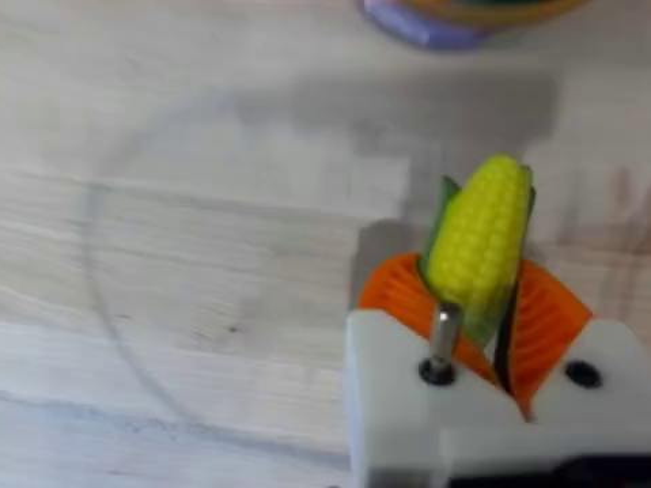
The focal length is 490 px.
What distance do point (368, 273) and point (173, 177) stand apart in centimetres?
12.4

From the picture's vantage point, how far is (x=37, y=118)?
0.939 ft

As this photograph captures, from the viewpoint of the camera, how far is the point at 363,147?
270 mm

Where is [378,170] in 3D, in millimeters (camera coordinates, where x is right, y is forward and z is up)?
(29, 272, 40)

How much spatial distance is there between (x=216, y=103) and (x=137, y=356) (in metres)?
0.160

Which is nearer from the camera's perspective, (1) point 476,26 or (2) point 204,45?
(1) point 476,26

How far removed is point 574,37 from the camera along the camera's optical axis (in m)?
0.248

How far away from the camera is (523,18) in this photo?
162mm

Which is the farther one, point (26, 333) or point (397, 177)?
point (26, 333)

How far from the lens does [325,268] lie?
0.285 meters

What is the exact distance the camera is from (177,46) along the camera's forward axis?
0.884 ft

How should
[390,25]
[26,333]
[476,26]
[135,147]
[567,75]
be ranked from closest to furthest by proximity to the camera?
[476,26], [390,25], [567,75], [135,147], [26,333]

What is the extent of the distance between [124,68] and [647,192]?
291 millimetres

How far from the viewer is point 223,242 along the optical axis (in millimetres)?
289

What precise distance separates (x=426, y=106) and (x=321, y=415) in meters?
0.190

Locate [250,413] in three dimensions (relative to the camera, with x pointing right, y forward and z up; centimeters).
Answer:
(-4.6, 30.6, -10.5)

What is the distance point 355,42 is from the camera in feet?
0.852

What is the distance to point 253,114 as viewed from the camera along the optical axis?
0.895 ft

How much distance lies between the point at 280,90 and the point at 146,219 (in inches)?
4.25

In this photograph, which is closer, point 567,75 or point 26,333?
point 567,75

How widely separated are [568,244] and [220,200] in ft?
0.642

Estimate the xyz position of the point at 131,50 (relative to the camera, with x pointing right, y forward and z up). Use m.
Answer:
(-0.105, 0.273, 0.105)

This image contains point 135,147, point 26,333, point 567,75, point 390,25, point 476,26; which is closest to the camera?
point 476,26
